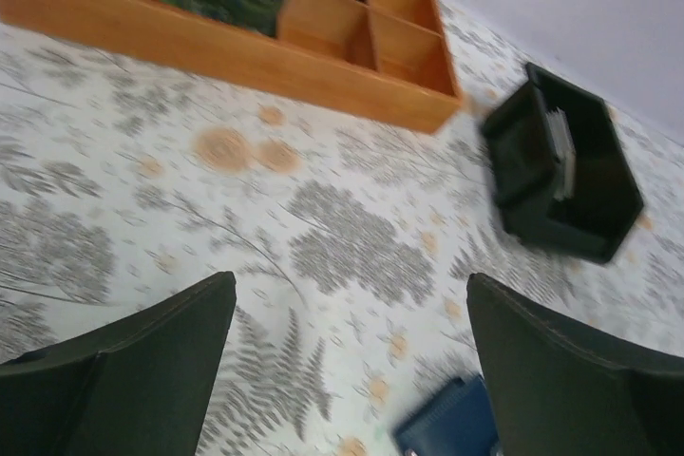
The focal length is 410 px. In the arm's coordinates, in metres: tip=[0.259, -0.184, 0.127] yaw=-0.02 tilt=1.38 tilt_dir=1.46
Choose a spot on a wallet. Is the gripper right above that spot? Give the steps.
Wallet: at (449, 429)
Going straight down, the gripper lands at: (265, 350)
Offset right in the picture ≈ 0.125 m
Offset up in the picture ≈ -0.043 m
Picture right, in the arm's axes = (cos(yaw), sin(yaw)) = (cos(-0.02), sin(-0.02)) = (1.000, -0.020)
Picture up, in the arm's axes = (-sin(yaw), cos(yaw)) = (0.020, 1.000)
Move = offset right * picture right + offset up * picture up = 0.125 * (1.000, -0.020) + (-0.043) * (0.020, 1.000) = (0.124, -0.045) m
Goal = tip + move = (0.259, -0.184) + (0.124, -0.045) = (0.383, -0.229) m
Length of the move = sqrt(0.124^2 + (-0.045)^2) = 0.132 m
Lined up (within 0.02 m)? 0.132 >= 0.02, so no
